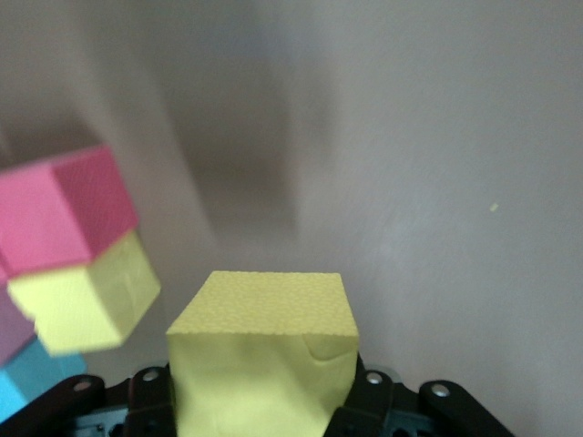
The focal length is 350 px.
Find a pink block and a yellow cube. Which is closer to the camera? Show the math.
Pink block: at (66, 205), depth ≈ 19.8 cm
Yellow cube: at (264, 343), depth ≈ 10.7 cm
Depths: 10.7 < 19.8
Answer: yellow cube
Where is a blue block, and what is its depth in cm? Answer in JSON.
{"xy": [33, 370], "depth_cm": 28.2}
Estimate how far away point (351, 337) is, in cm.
10.8
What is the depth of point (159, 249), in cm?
27.5
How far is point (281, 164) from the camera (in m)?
0.242
